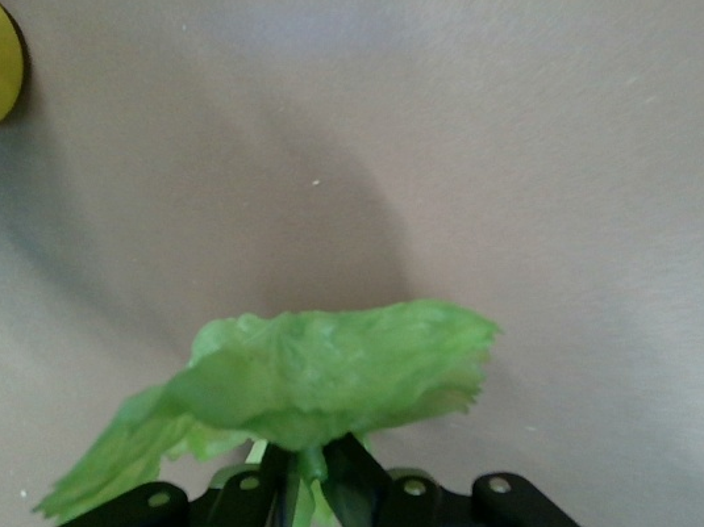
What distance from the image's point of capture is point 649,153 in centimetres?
13.5

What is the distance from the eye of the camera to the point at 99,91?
16.3 cm

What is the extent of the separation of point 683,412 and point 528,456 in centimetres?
4.7

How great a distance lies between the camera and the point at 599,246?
0.469 ft

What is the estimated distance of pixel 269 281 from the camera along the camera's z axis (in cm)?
16.4

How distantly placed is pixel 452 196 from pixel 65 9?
0.134 meters

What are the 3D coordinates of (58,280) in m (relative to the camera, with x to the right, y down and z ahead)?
(-0.105, 0.006, 0.181)

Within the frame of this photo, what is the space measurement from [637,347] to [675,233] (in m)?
0.034

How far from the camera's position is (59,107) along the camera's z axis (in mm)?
167

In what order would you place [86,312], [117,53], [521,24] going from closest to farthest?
[521,24], [117,53], [86,312]

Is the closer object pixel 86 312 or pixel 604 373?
pixel 604 373

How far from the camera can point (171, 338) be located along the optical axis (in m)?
0.177

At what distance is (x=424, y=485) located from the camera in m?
0.110

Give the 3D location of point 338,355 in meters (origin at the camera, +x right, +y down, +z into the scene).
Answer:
(-0.004, 0.027, 0.152)

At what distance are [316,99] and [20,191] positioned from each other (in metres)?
0.111

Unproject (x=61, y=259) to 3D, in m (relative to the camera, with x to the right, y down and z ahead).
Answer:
(-0.103, -0.001, 0.179)

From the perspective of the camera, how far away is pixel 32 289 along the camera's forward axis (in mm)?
185

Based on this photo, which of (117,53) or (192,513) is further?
(117,53)

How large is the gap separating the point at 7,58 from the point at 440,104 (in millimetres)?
136

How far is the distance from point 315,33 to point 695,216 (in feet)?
0.384

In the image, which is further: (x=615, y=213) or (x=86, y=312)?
(x=86, y=312)

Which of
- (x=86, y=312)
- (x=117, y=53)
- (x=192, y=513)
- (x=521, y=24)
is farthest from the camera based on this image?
(x=86, y=312)

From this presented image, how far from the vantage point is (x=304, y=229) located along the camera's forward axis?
0.158m
